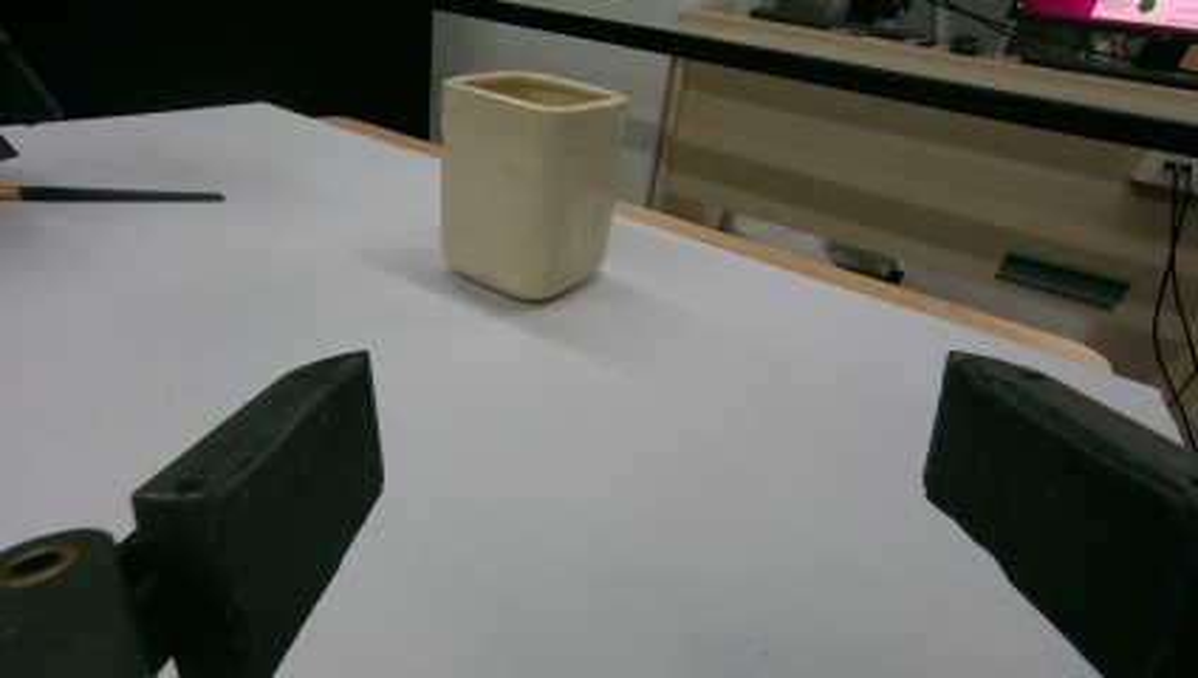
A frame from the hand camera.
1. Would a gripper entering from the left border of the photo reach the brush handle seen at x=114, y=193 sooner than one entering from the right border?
Yes
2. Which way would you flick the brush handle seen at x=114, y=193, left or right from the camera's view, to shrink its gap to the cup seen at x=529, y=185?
Right
